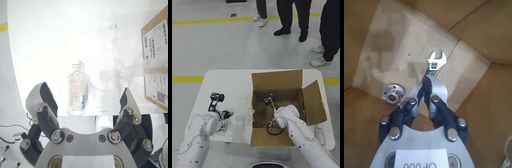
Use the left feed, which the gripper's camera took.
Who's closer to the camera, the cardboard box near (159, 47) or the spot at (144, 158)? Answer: It's the spot at (144, 158).
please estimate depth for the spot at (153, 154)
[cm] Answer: Approximately 55.1cm.
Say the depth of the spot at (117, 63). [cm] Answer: 26.1cm from the camera.
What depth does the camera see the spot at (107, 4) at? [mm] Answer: It's about 232mm away.
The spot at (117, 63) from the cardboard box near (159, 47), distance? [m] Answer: 0.117m
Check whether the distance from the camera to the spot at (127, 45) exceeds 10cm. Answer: Yes.
